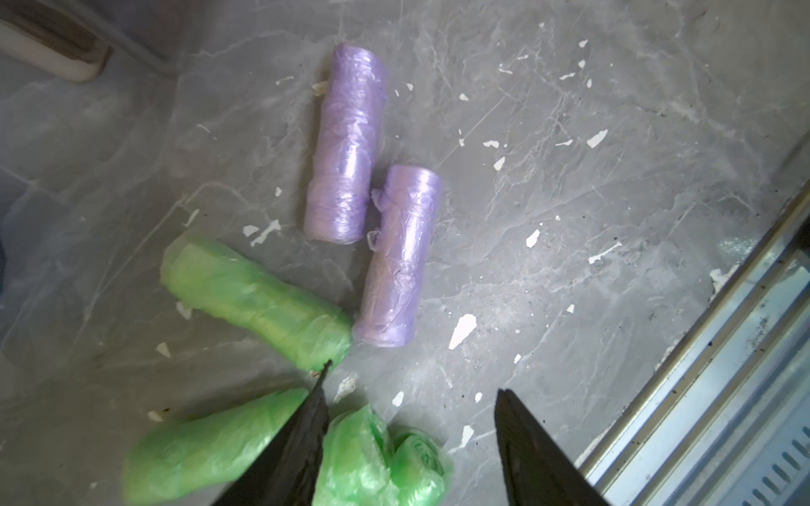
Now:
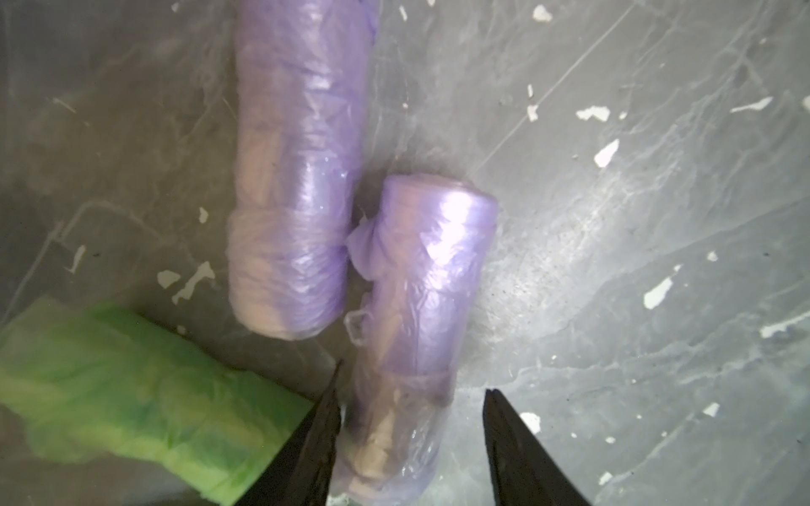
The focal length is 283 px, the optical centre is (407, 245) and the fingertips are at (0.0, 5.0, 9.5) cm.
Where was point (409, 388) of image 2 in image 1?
[400, 267]
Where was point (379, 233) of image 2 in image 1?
[386, 190]
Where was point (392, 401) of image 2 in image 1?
[391, 275]
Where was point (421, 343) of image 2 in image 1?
[407, 243]
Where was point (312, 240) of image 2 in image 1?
[354, 191]
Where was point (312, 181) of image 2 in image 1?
[356, 163]
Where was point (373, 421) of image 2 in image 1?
[381, 289]
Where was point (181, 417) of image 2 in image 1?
[265, 301]
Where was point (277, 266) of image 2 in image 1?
[337, 202]
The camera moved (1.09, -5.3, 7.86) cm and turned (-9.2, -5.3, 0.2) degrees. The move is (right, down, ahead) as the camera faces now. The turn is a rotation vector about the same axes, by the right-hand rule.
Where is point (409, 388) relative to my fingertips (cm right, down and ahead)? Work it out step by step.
Match in image 1: (400, 267)
Lens distortion: small
With the camera's turn undone = (400, 267) rotated by (9.2, 5.3, -0.2) degrees = (426, 221)
Disparity in y = 221 − 388 = -167 px
Pixels from centre = 221 − 245 = -24 px
Depth = (focal length × move down − pixels from centre × move ahead) ÷ disparity = (283 × (-5.3) − (-24) × 7.86) ÷ (-167) = (-1499.9 − (-188.64)) ÷ (-167) = -1311.26 ÷ (-167) = 7.9 cm
Right of the camera ≈ 0.1 cm
Down from the camera ≈ 3.7 cm
Offset = (right, down, depth) − fingertips = (0.1, 3.7, 7.9) − (0.0, 5.0, 9.5) = (0.1, -1.3, -1.6) cm
Between the fingers? no
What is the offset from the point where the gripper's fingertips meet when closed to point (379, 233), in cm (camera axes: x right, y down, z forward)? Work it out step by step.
Match in image 1: (386, 190)
Lens distortion: small
With the camera's turn undone = (386, 190) rotated by (9.2, 5.3, -0.2) degrees = (412, 141)
Disparity in y = 141 − 233 = -92 px
Pixels from centre = 141 − 245 = -104 px
Depth = (focal length × move down − pixels from centre × move ahead) ÷ disparity = (283 × (-5.3) − (-104) × 7.86) ÷ (-92) = (-1499.9 − (-817.44)) ÷ (-92) = -682.46 ÷ (-92) = 7.4 cm
Right of the camera = (x − centre x) × depth ÷ focal length = (379 − 407) × 7.4 ÷ 283 = -0.7 cm
Down from the camera = (y − centre y) × depth ÷ focal length = (233 − 245) × 7.4 ÷ 283 = -0.3 cm
Offset = (right, down, depth) − fingertips = (-0.7, -0.3, 7.4) − (0.0, 5.0, 9.5) = (-0.7, -5.3, -2.1) cm
Between the fingers? no
